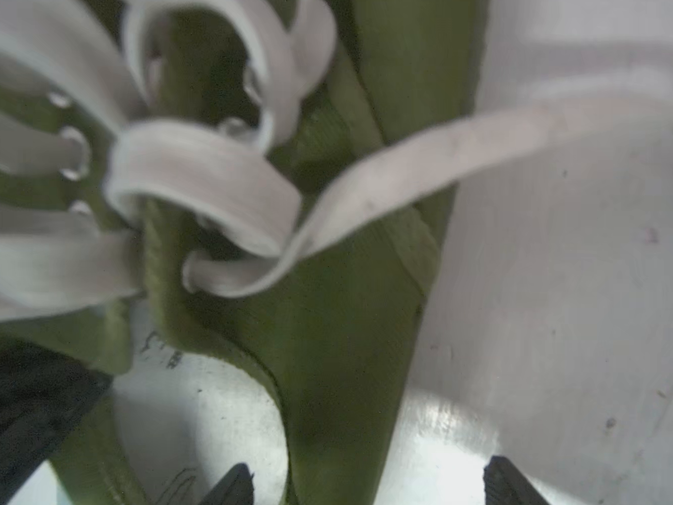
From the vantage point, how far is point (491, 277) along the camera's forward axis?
9.4cm

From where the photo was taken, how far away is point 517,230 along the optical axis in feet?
0.297

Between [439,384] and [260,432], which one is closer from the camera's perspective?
[439,384]

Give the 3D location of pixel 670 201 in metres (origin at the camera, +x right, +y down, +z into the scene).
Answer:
(0.075, -0.010, 0.078)

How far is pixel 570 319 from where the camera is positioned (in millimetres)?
88

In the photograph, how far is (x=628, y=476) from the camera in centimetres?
8.5

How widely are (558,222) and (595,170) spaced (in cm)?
1.3

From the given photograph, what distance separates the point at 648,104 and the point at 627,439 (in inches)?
3.00

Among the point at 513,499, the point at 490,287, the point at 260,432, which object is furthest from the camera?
the point at 260,432

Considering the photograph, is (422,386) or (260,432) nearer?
(422,386)

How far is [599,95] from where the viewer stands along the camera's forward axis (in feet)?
0.263

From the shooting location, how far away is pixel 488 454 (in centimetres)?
9.9

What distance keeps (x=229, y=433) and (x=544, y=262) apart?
0.433 feet

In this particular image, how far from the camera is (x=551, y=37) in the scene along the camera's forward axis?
8.3cm

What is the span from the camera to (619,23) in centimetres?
7.8

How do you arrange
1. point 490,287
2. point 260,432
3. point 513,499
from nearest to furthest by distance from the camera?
point 513,499 → point 490,287 → point 260,432

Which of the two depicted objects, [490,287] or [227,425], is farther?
[227,425]

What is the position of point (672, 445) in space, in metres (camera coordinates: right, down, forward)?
(0.084, 0.045, 0.081)

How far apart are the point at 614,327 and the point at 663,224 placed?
0.081 ft

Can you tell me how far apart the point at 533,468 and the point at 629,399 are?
0.031 metres

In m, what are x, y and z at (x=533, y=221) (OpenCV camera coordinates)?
(0.051, -0.007, 0.089)

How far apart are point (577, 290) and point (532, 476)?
0.172 feet

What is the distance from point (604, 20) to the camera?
0.259 feet
